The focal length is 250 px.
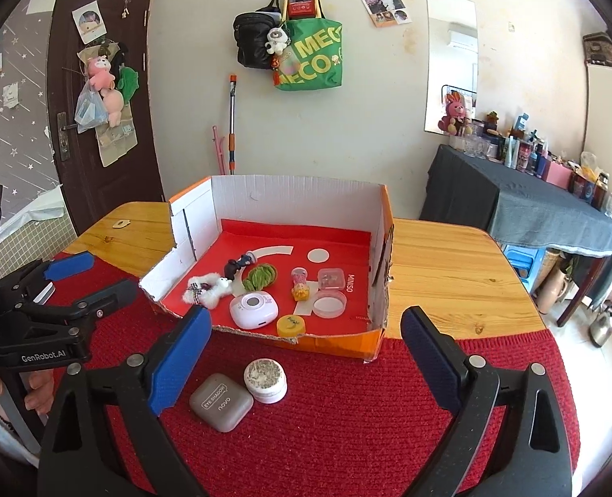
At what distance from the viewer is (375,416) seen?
0.579 feet

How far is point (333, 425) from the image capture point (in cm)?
17.2

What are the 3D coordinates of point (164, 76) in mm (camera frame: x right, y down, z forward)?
(-929, -1111, 1134)

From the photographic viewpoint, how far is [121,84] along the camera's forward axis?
89.1 cm

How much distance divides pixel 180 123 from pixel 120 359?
1.568 meters

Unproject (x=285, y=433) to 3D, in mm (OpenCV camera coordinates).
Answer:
(-17, 156, 167)

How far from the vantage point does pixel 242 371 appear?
0.218 meters

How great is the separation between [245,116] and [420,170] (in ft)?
3.392

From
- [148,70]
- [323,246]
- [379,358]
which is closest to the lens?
[379,358]

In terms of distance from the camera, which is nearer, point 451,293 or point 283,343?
point 283,343

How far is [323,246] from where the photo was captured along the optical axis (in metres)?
0.389

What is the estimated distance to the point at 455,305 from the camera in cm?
28.5

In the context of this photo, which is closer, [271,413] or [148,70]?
[271,413]

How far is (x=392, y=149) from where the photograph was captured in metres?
1.202

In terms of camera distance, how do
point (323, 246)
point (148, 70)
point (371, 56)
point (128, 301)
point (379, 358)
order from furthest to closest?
1. point (148, 70)
2. point (371, 56)
3. point (323, 246)
4. point (379, 358)
5. point (128, 301)

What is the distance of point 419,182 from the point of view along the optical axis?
4.172 feet

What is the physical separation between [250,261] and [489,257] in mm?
419

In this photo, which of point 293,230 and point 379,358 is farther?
point 293,230

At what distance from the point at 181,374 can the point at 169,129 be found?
1759 mm

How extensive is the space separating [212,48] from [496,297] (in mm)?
1641

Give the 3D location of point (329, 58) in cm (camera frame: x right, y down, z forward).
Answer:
(10.9, -84.1, 86.5)

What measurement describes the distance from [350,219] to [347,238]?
0.031 meters

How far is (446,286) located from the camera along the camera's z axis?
0.317 m
